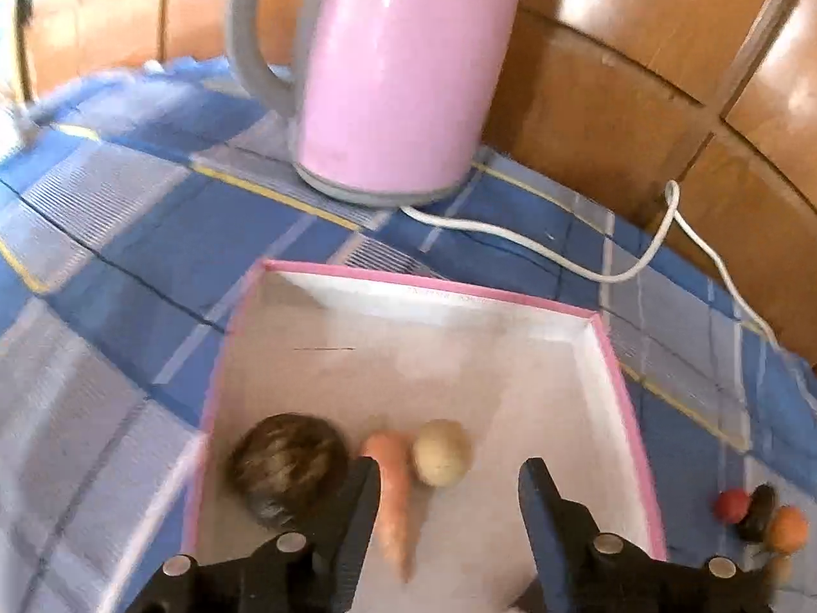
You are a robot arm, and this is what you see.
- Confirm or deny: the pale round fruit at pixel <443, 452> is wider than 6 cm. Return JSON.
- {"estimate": false}
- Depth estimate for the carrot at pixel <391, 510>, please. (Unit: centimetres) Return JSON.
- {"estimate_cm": 14.5}
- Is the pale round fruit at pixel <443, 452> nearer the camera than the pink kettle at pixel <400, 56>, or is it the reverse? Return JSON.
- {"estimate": "pale round fruit"}
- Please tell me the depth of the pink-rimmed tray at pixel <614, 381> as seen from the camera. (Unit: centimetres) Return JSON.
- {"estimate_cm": 20.1}
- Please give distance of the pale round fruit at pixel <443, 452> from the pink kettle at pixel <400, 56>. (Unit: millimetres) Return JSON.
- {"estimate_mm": 218}
